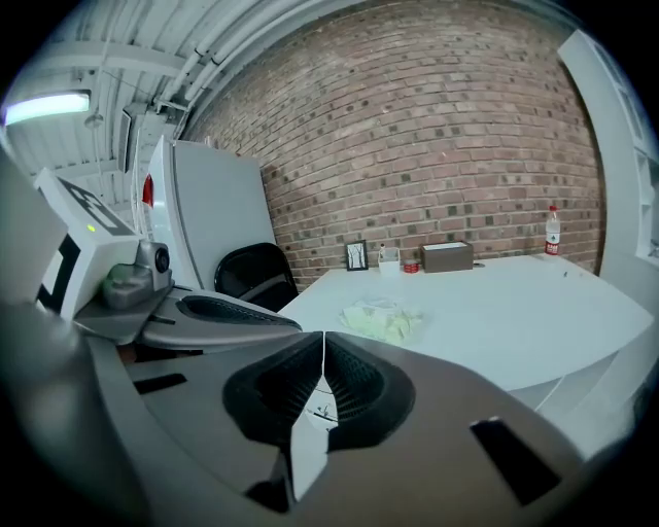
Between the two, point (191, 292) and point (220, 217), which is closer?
point (191, 292)

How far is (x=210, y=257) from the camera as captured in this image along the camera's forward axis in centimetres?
54.7

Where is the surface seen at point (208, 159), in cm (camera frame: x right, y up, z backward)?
(-53.7, 45.1, -52.7)

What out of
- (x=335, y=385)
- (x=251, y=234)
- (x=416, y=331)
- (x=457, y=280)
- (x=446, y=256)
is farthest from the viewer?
(x=251, y=234)

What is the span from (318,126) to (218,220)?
0.68 meters

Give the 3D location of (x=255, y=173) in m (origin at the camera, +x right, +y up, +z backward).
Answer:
(-0.415, 0.494, -0.789)

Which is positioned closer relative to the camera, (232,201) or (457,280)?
(457,280)

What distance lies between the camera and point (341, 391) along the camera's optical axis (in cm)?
7.8

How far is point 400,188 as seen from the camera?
62.1cm

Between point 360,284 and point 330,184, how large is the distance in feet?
1.68

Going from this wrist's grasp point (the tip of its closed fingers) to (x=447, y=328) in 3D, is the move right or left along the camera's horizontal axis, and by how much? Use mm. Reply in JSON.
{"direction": "right", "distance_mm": 276}

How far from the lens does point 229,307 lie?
0.10m

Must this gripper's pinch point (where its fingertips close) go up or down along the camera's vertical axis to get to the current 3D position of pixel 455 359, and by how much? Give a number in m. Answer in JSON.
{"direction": "down", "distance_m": 0.132}

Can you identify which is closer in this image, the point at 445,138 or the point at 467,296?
the point at 467,296

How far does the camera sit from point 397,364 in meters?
0.06

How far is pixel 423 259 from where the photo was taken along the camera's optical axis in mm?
585

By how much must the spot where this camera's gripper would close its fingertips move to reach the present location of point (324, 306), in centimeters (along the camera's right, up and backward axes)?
(-0.3, -10.9, -40.9)

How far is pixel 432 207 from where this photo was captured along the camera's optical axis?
22.99 inches

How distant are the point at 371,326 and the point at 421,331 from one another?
0.394ft

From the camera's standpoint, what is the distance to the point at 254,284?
687 millimetres

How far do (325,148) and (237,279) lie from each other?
2.476 feet

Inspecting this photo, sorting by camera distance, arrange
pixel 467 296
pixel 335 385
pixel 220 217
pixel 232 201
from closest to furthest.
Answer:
1. pixel 335 385
2. pixel 467 296
3. pixel 220 217
4. pixel 232 201

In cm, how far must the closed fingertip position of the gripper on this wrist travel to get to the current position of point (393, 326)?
23.0

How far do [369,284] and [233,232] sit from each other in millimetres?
645

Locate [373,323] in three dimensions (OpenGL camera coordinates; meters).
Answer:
(0.096, -0.137, -0.307)

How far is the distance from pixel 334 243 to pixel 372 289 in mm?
367

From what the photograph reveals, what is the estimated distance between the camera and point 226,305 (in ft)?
0.33
